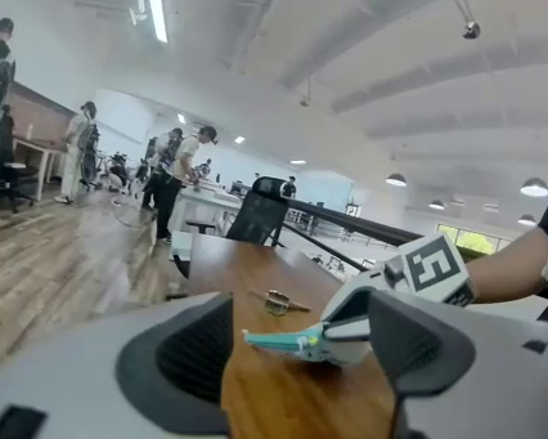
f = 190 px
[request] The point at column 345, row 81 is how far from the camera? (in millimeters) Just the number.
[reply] 3121
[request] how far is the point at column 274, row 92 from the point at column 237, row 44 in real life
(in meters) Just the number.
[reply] 1.400
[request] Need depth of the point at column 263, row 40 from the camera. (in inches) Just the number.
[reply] 97.0
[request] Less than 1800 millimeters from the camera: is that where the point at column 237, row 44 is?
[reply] No.
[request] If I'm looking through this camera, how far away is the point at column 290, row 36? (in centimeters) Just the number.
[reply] 227.8
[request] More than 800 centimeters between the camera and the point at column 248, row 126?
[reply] No.
